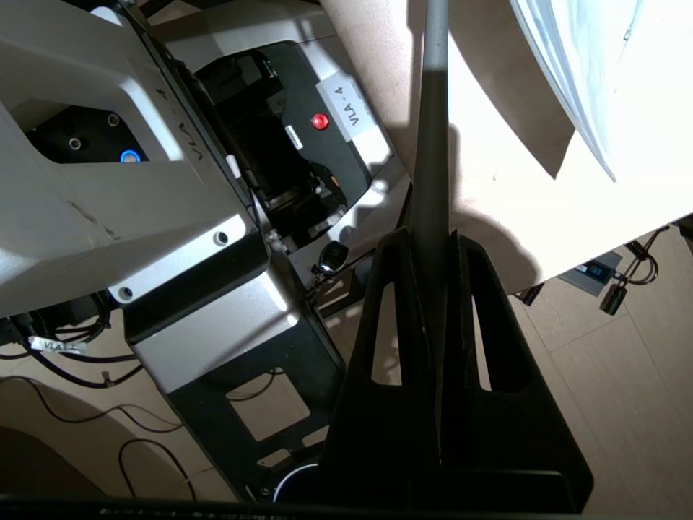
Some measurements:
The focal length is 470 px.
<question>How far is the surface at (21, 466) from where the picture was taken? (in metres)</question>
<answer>About 1.313 metres</answer>
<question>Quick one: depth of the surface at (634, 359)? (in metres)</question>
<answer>About 1.019 metres</answer>
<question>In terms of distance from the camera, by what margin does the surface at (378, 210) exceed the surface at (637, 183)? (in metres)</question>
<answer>About 0.525 metres</answer>
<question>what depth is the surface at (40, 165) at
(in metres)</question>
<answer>About 0.202 metres</answer>
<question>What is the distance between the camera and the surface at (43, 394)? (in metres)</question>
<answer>About 1.322 metres</answer>
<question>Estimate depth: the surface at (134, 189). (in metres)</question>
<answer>About 0.259 metres</answer>
